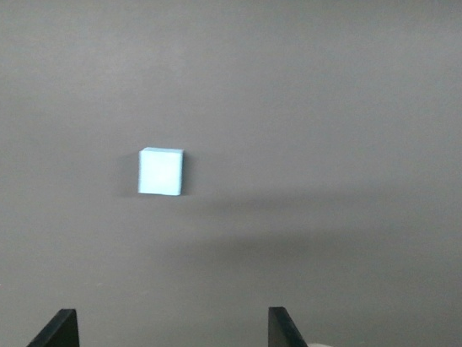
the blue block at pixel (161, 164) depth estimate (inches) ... 19
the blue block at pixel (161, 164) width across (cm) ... 6
